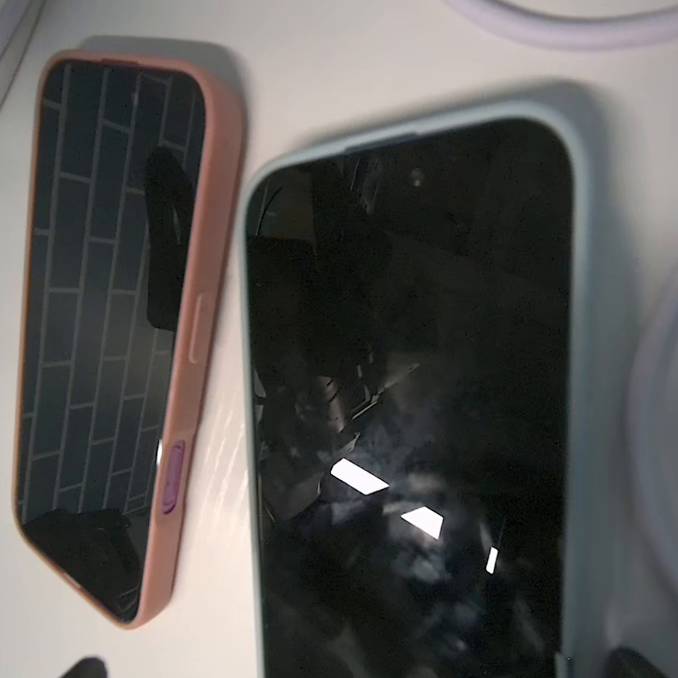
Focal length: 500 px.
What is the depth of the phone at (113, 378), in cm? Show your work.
True size ≈ 14.3 cm
Edges: (90, 599), (147, 56)
Apparent size = √((147 − 90)² + (599 − 56)²) = 546 px
Distance from the camera = focal length × true size / apparent size = 500 × 14.3 / 546 = 13.1 cm
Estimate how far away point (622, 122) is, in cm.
8.4
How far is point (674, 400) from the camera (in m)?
0.08
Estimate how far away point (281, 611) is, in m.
0.12
